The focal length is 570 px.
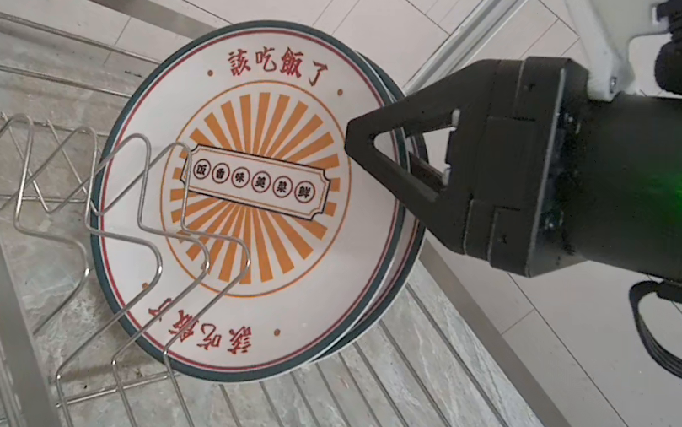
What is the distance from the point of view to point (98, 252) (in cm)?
30.3

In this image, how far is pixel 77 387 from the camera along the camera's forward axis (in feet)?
0.879

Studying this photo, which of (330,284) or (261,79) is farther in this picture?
(261,79)

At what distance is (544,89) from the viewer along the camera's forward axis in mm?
191

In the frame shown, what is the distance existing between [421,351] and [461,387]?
49 mm

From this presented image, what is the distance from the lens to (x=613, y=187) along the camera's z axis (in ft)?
0.637

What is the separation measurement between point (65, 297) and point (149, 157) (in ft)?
0.280

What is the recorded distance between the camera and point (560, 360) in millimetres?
756

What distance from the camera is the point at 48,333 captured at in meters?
0.274

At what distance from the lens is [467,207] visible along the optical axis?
0.210 m

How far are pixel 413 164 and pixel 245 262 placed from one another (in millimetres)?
99

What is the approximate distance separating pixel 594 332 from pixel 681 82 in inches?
23.93

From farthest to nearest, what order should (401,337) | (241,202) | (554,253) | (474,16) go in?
(474,16)
(401,337)
(241,202)
(554,253)

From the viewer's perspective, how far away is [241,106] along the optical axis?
12.48 inches

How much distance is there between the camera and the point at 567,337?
75.3cm

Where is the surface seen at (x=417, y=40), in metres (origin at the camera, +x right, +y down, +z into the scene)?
(0.101, -0.226, 0.796)

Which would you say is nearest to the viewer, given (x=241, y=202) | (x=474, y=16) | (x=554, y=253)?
(x=554, y=253)

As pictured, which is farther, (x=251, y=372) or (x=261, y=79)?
(x=261, y=79)

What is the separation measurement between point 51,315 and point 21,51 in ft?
0.748

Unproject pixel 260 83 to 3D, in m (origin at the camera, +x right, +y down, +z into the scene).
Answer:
(-0.048, -0.069, 0.316)

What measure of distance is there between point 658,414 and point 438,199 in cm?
61.4

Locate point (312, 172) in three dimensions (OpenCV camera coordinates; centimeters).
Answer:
(-1.7, -2.0, 29.9)
